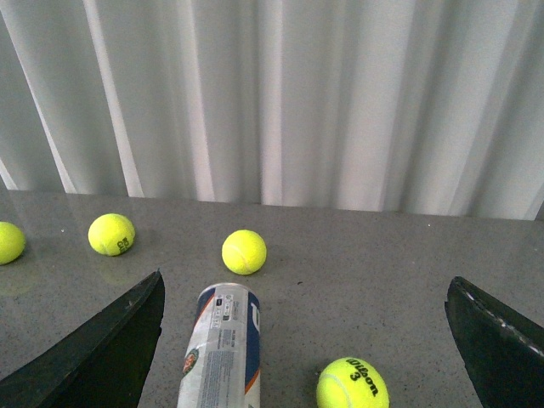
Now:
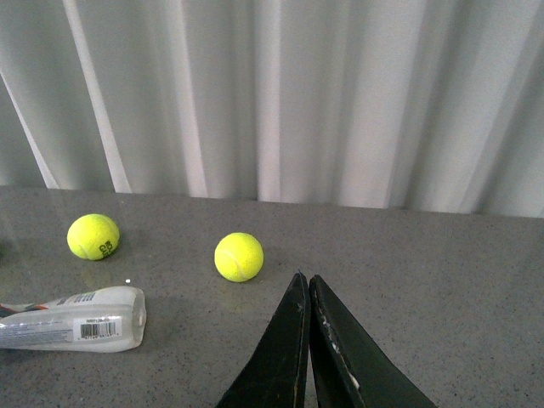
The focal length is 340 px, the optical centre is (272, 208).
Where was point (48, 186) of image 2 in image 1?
[67, 191]
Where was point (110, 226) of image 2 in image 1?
[127, 224]
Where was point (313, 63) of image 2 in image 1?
[312, 77]
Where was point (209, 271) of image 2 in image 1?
[216, 266]
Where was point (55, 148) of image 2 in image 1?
[74, 155]
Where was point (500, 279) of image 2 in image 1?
[484, 273]
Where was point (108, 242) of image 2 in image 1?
[125, 239]
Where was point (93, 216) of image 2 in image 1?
[112, 215]
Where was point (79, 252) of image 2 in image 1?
[99, 248]
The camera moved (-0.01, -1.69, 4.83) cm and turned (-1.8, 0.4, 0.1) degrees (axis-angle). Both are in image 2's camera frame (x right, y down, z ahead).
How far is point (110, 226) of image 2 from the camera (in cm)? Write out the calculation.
Same point in image 1: (127, 224)
Lens distortion: small
With the camera's turn undone = (127, 224) rotated by (1.8, -0.4, -0.1) degrees = (124, 214)
Shift in x = 124 - 110 = 14 px
Pixels from centre = 124 - 272 = -148 px
Depth = (focal length × move right - pixels from centre × move ahead) / shift = (340 × (-0.01) - (-148) × 4.83) / 14 = (-3.4 - (-714.84)) / 14 = 711.44 / 14 = 50.8 cm
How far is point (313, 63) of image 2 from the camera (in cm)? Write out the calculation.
Same point in image 1: (312, 77)
Lens distortion: small
With the camera's turn undone = (312, 77) rotated by (1.8, -0.4, -0.1) degrees = (310, 65)
Shift in x = 310 - 313 = -3 px, too small to triangulate
Depth by eye ≈ 53.7 cm
